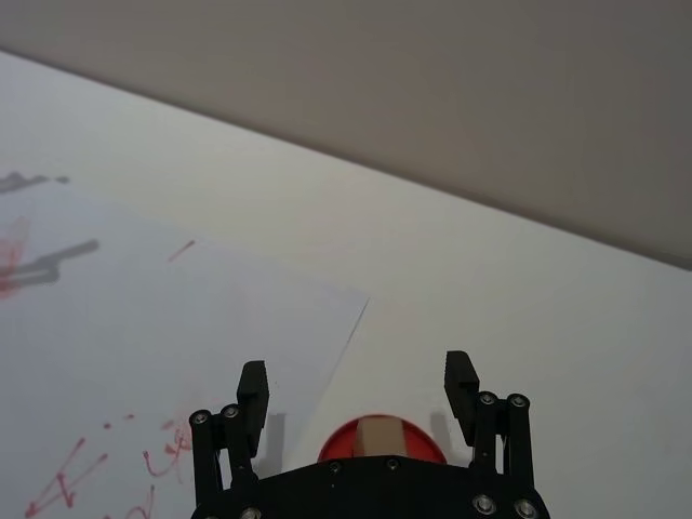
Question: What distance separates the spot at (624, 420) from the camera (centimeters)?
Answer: 23.1 cm

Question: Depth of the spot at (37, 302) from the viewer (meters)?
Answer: 0.254 m

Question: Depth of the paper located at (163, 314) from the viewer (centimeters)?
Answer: 25.5 cm

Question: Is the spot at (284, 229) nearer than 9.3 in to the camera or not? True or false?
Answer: false

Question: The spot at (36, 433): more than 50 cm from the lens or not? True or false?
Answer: false

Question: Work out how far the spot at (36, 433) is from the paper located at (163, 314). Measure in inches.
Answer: 3.3 in

